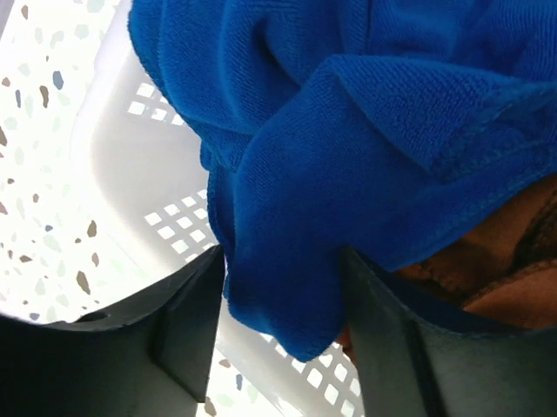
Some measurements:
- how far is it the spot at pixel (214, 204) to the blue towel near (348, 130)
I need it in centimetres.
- ~8.1 cm
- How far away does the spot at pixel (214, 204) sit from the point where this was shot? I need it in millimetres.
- Close to 168 mm.
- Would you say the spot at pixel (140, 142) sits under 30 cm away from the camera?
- yes
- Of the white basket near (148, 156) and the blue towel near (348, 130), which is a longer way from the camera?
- It would be the white basket.
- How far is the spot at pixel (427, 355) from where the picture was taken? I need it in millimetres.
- About 60 mm.
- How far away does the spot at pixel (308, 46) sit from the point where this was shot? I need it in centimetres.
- It's about 11.8 cm away.
